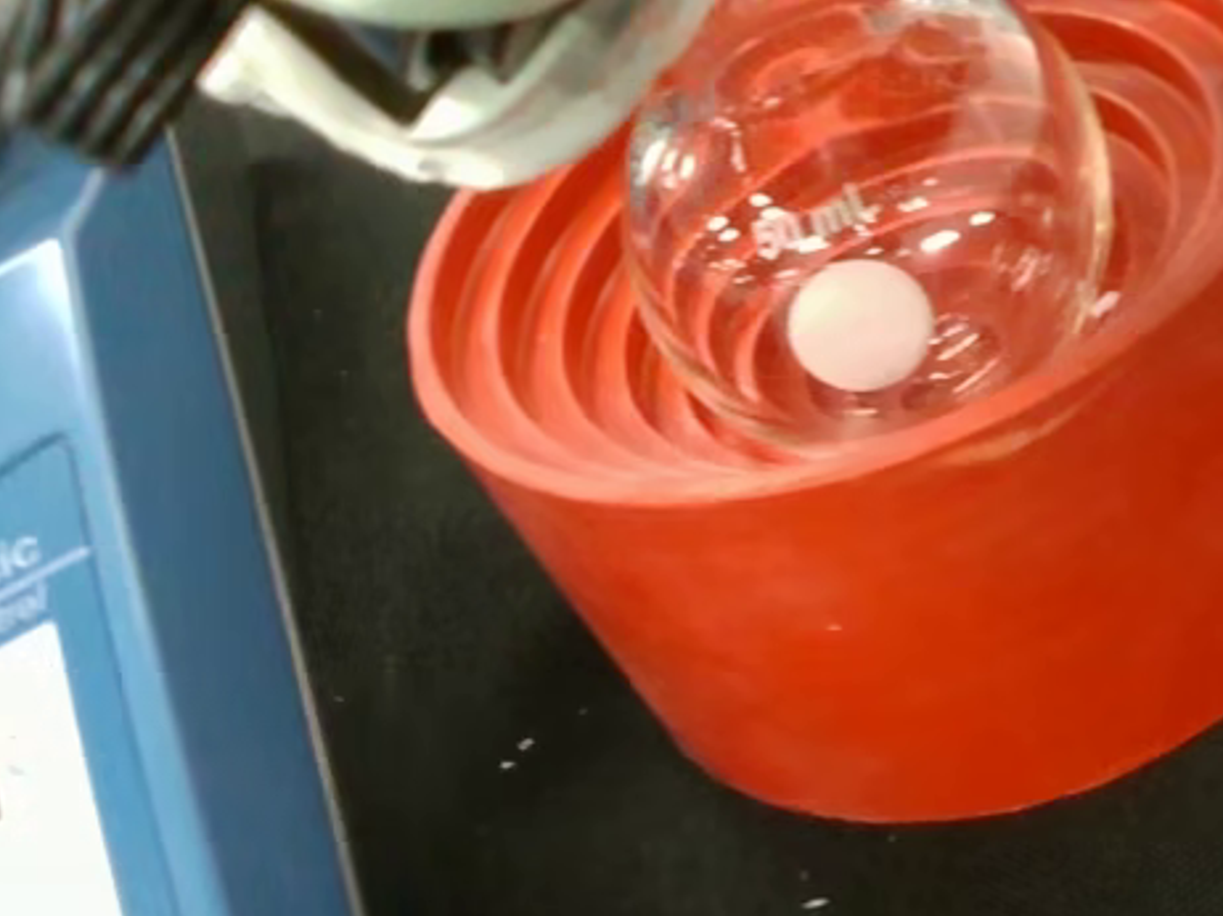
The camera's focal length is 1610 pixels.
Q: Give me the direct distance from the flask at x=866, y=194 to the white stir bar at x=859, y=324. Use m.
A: 0.012 m
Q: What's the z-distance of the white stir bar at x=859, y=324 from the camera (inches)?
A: 5.7 in
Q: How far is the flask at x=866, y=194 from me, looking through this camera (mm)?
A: 147 mm
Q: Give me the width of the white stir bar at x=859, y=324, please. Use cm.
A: 1.3 cm
